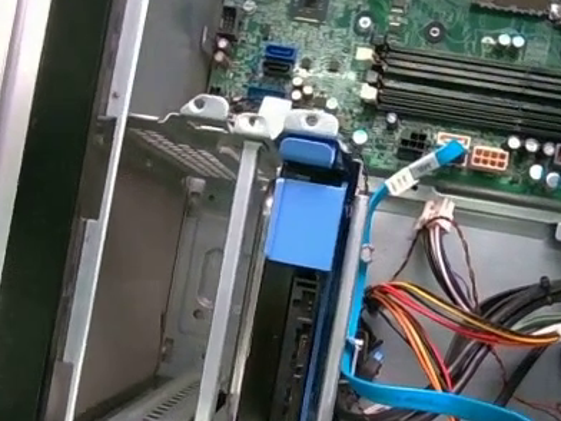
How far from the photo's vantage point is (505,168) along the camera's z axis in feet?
0.97

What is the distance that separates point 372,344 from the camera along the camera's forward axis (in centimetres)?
30.9

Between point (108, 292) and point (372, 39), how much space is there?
19.7 centimetres

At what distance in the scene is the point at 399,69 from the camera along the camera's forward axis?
0.31 m

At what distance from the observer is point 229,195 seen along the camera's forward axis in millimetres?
336

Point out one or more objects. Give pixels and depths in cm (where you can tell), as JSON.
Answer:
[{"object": "blue flat cable", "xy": [447, 410]}, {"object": "metal drive cage", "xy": [153, 281], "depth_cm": 29.8}, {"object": "disk", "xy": [282, 354], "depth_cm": 17.7}]

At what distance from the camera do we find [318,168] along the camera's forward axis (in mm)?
177

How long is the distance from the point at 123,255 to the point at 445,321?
147 mm

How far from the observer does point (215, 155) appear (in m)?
0.24

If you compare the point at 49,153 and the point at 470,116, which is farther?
the point at 470,116

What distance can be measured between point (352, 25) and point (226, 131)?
0.16 metres

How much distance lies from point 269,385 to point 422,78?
201 millimetres

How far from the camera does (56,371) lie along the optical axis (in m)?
0.17

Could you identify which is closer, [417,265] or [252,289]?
[252,289]

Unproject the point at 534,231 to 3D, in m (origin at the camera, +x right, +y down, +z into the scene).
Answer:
(0.142, 0.011, 0.311)

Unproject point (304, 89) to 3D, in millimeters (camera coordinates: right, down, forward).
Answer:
(13, -65, 313)

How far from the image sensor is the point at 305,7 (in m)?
0.33

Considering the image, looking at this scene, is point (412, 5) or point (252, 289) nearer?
point (252, 289)
